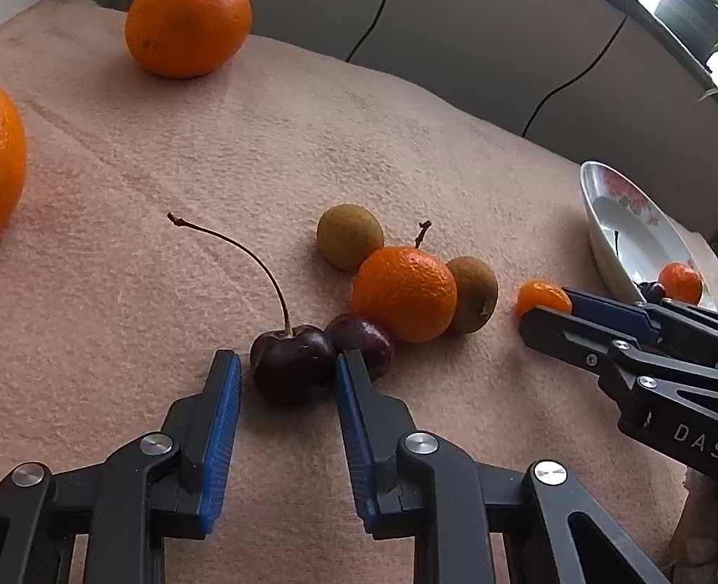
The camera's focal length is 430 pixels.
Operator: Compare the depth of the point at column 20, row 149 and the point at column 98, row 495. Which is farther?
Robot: the point at column 20, row 149
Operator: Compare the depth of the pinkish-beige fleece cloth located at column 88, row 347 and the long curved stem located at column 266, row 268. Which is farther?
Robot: the long curved stem
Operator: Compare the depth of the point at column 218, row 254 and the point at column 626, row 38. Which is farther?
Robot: the point at column 626, row 38
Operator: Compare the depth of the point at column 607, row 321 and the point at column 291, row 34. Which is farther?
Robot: the point at column 291, row 34
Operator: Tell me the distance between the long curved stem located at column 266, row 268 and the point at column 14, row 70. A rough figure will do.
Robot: 0.18 metres
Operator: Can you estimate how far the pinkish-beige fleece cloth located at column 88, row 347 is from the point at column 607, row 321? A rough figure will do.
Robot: 0.21 metres
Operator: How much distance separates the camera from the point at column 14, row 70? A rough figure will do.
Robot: 0.15 metres
